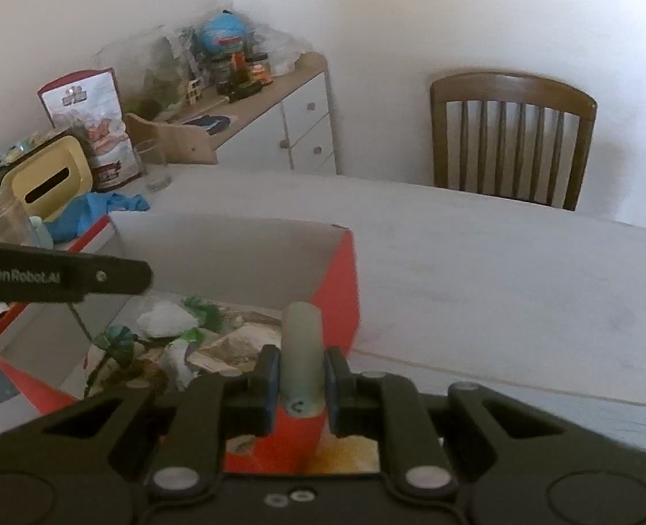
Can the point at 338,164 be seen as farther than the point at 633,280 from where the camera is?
Yes

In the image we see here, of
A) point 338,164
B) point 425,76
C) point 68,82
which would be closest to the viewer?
point 68,82

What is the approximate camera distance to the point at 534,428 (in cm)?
7.3

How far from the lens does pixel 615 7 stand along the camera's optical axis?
0.643m

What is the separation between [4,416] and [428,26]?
1.033 m

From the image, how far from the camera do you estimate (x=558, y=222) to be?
1.459 ft

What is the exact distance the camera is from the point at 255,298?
39.6 centimetres

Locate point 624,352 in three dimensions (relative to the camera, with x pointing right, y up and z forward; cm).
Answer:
(26.3, -7.8, 29.9)

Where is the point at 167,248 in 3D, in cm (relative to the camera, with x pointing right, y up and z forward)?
(-14.9, 1.4, 39.4)

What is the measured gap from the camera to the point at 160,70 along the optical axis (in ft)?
2.555

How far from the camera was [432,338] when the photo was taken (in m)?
0.352

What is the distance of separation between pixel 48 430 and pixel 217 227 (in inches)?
12.08

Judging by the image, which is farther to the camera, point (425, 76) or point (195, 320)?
point (425, 76)

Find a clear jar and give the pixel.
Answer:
(0, 214)

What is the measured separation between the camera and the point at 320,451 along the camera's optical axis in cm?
27.3

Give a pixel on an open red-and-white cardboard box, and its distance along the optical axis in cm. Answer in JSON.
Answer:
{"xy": [339, 277], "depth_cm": 29.8}

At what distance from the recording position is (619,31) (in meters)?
0.675

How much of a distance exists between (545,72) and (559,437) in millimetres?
999

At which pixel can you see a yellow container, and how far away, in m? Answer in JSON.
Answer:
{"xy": [49, 183], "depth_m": 0.530}

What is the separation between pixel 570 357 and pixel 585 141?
0.728m

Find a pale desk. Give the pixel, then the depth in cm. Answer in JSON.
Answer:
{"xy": [543, 266], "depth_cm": 39.6}
